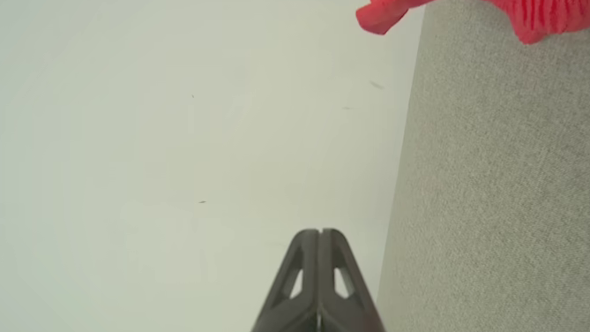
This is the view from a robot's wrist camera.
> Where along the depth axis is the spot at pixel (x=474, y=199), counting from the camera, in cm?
24.5 centimeters
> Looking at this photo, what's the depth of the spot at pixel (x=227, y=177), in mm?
586 millimeters
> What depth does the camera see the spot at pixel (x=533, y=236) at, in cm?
18.6 centimeters
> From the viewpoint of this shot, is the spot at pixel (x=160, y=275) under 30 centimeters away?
Nope
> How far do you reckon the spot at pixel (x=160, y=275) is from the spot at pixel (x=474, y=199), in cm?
52.1 centimeters
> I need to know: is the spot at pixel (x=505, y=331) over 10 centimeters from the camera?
Yep
